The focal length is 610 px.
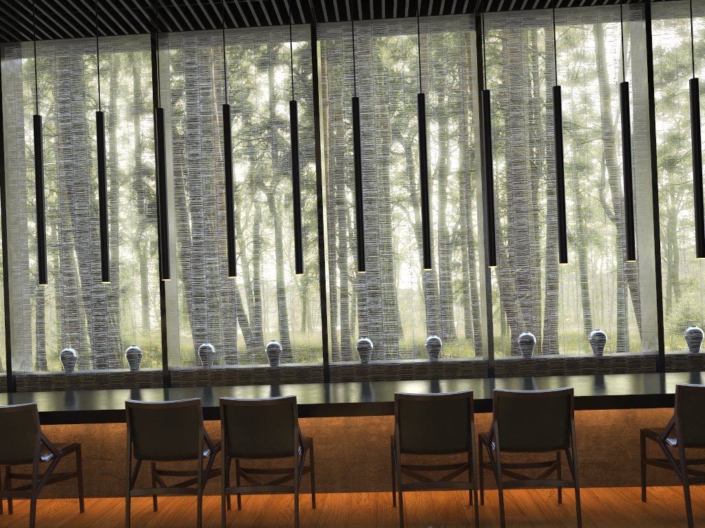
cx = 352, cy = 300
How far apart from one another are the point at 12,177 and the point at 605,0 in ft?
18.7

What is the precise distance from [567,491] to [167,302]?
378cm

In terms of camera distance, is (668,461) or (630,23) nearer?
(668,461)

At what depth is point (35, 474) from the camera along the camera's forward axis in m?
3.66

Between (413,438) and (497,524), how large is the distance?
728mm

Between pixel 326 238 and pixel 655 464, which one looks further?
pixel 326 238

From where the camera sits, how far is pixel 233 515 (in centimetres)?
397

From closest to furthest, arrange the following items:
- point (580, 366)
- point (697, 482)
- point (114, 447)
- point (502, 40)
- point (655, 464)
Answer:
point (697, 482) < point (655, 464) < point (114, 447) < point (580, 366) < point (502, 40)

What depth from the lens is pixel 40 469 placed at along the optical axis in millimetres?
4484

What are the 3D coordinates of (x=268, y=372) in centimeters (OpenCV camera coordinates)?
(-78, 67, 567)

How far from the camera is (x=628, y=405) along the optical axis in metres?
3.93

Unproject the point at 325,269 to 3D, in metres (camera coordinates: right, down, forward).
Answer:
(-0.25, -0.28, 5.65)

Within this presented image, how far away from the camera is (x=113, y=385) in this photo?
5.75 m

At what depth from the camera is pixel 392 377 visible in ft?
18.4

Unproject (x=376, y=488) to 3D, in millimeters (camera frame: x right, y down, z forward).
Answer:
(175, 1347, 4352)

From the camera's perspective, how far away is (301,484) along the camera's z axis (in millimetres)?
4379

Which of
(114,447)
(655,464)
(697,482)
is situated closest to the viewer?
(697,482)

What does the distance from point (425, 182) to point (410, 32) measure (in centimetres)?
205

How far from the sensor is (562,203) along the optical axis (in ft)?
14.1

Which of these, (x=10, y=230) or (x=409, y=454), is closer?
(x=409, y=454)

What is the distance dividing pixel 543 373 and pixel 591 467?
1.36 metres

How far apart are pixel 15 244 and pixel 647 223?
19.5 feet

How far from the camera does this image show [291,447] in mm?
3655
